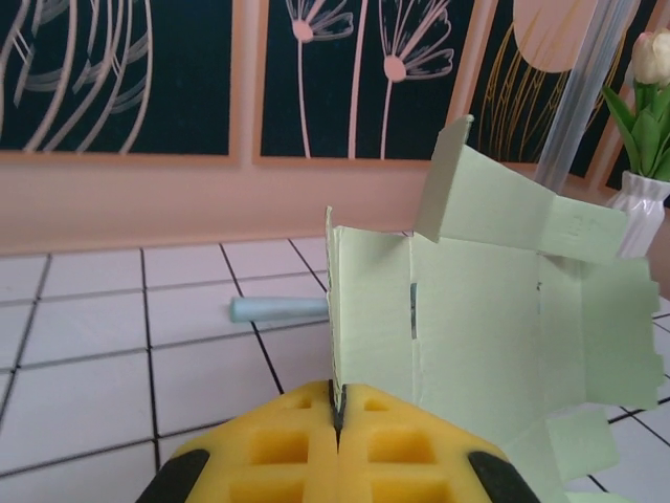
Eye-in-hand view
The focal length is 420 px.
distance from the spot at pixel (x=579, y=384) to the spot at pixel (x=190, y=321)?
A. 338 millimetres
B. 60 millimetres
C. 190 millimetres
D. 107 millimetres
A.
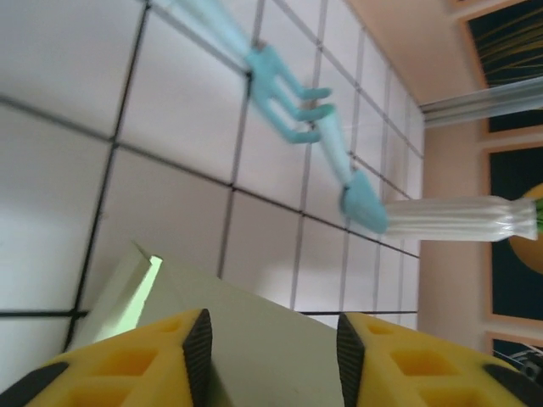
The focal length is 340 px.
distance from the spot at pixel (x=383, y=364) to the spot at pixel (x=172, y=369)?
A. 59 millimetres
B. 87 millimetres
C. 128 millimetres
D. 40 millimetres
D.
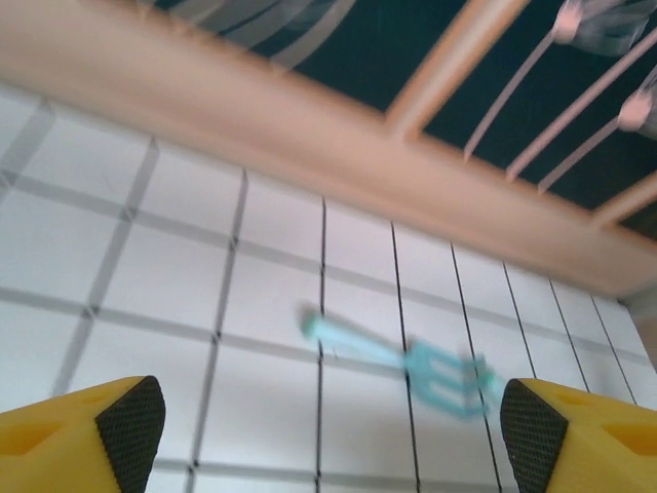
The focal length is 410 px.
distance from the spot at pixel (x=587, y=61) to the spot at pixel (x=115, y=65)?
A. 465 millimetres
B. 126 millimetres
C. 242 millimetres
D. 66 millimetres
A.
